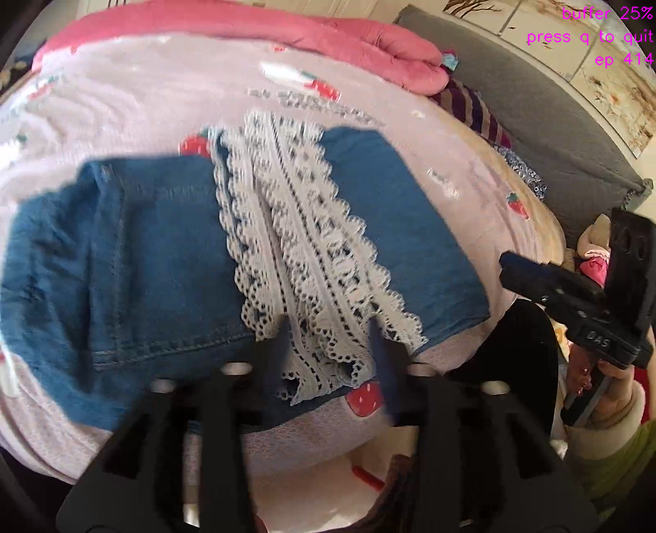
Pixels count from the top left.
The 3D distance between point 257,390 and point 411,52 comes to 126 cm.
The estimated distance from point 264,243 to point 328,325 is 6 cm.
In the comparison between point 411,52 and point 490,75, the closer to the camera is point 411,52.
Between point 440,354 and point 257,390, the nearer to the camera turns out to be point 257,390.
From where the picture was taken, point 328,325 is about 13 cm away.
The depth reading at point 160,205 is 11 cm.
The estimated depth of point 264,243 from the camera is 13 cm.
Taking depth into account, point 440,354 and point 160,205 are 22 cm apart.
